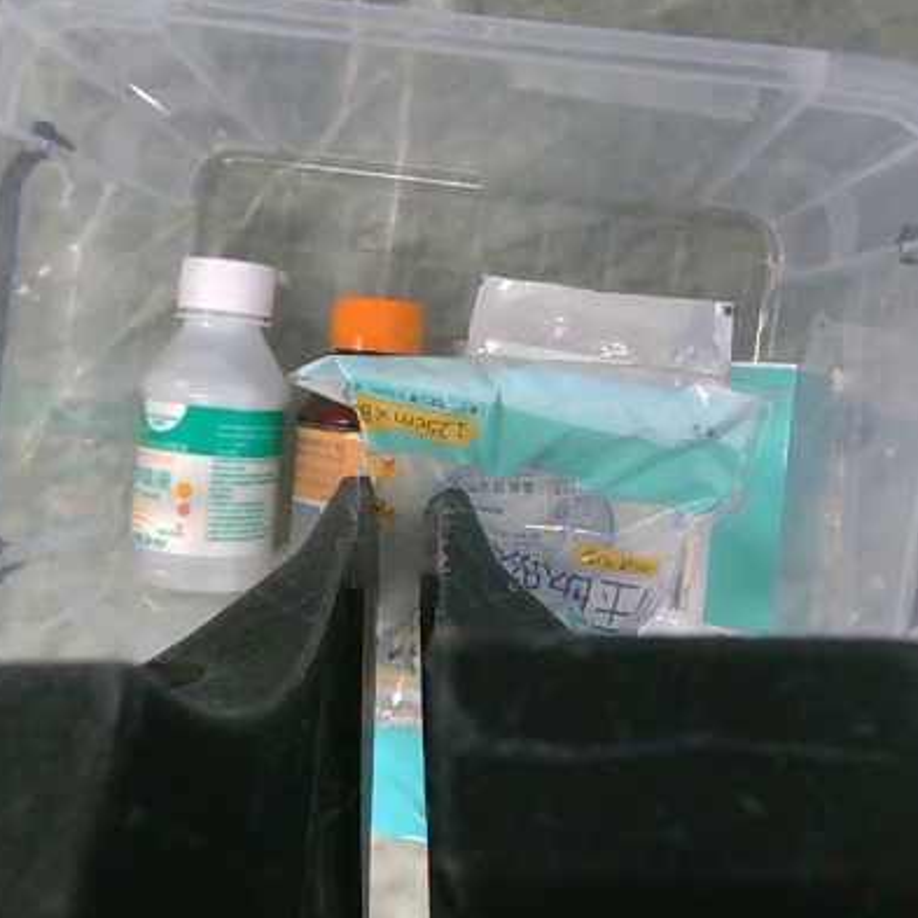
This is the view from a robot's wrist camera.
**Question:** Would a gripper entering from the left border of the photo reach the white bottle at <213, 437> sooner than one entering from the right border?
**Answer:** Yes

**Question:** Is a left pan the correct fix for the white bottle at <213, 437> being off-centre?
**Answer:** Yes

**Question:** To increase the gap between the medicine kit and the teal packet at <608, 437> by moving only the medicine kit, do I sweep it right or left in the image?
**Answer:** Left

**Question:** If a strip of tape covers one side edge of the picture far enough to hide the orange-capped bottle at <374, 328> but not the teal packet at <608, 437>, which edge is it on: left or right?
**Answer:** Left

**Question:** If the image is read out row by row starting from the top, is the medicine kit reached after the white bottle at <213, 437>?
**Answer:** No

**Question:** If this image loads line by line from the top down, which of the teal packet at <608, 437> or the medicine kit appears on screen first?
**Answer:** The medicine kit

